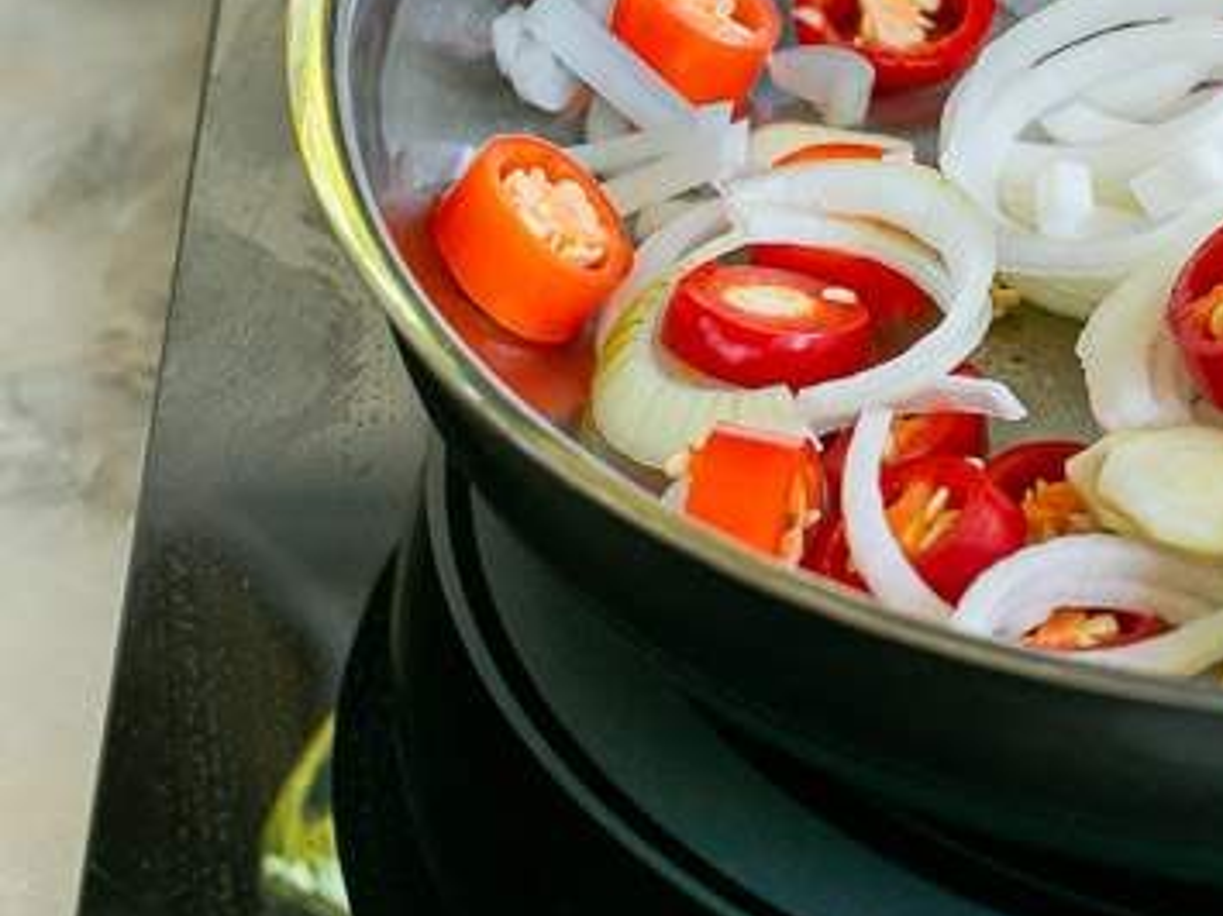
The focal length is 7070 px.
**What distance is there between the red chili slice @ (773, 325) and point (997, 67)?**
~2.3 in

**need distance point (36, 284) to point (663, 356)**
~3.3 in

**Depth of point (663, 356) from the viewer?**
~29.7 in

**what depth is the red chili slice @ (773, 325) at**
~29.7 in

**Estimate depth: point (997, 67).**
~31.6 in

